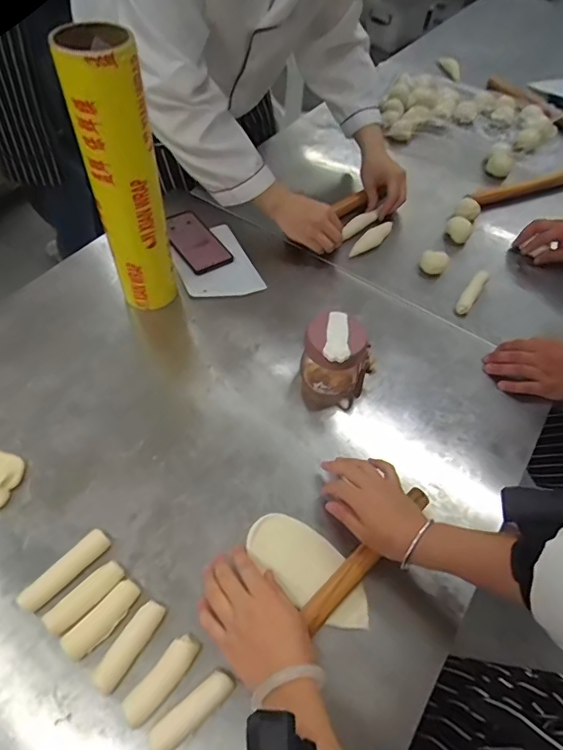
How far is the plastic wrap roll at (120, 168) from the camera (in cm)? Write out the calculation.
Opposite edges: (83, 23), (167, 305)
True size: about 39.6 cm
Size in the image = sqrt((167 - 83)^2 + (305 - 23)^2) = 294 px
Focal length: about 470 px
Distance from the camera = focal length * true size / size in the image = 470 * 39.6 / 294 = 63.3 cm
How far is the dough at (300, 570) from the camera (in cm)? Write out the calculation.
Opposite edges: (258, 518), (368, 628)
True size: about 17.8 cm
Size in the image = sqrt((368 - 258)^2 + (628 - 518)^2) = 156 px
Distance from the camera = focal length * true size / size in the image = 470 * 17.8 / 156 = 53.6 cm
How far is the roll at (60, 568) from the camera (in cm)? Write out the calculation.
Opposite edges: (21, 608), (105, 535)
True size: about 12.3 cm
Size in the image = sqrt((105 - 21)^2 + (608 - 535)^2) = 111 px
Distance from the camera = focal length * true size / size in the image = 470 * 12.3 / 111 = 52.1 cm
